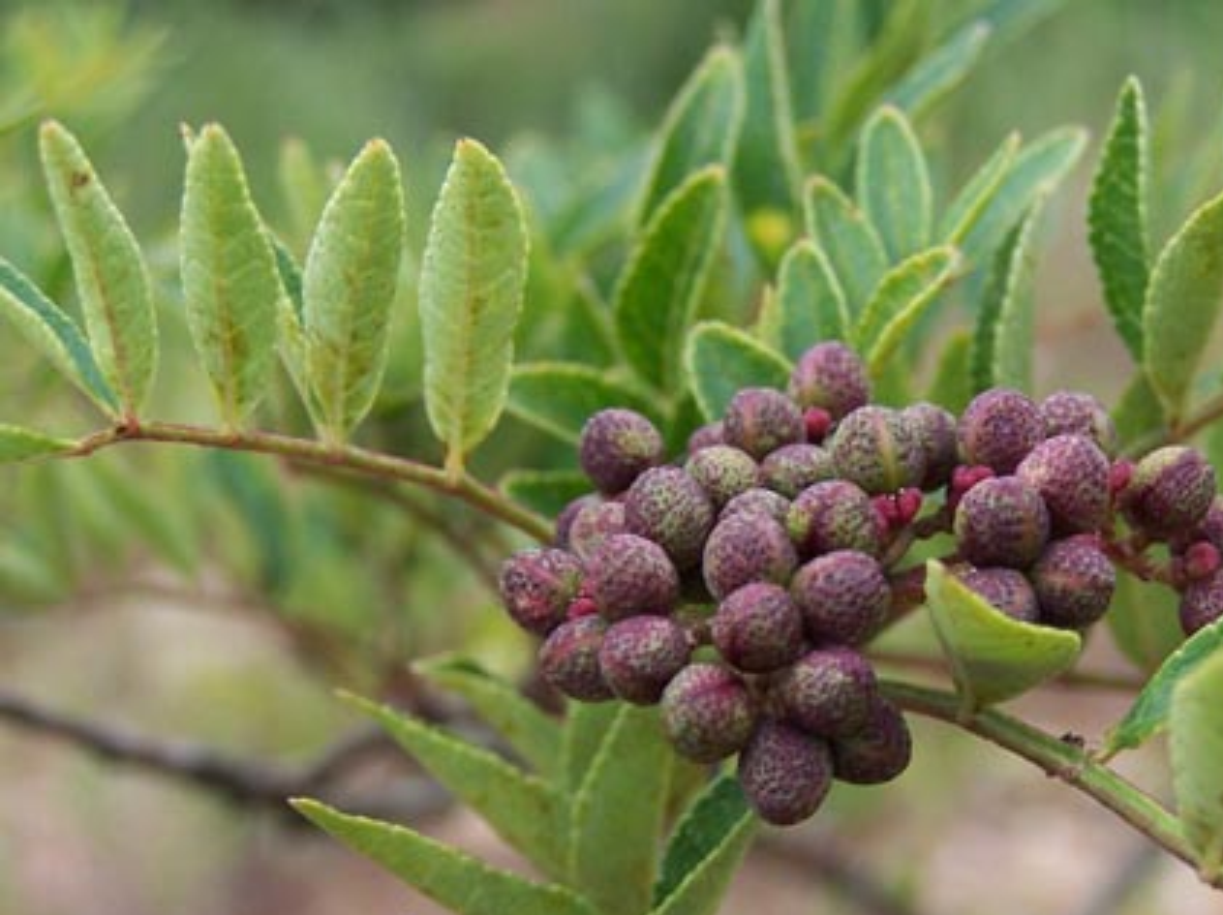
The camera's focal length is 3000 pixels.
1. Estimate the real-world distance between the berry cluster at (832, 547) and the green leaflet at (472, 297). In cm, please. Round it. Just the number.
3
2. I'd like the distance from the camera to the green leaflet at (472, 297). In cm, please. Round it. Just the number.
17
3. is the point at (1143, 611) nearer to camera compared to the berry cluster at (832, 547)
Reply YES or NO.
NO
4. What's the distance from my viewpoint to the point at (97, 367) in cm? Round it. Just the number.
17
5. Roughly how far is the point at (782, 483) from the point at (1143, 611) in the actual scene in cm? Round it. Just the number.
4
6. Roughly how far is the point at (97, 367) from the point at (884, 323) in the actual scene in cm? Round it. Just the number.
5
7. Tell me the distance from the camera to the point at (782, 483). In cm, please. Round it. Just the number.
17
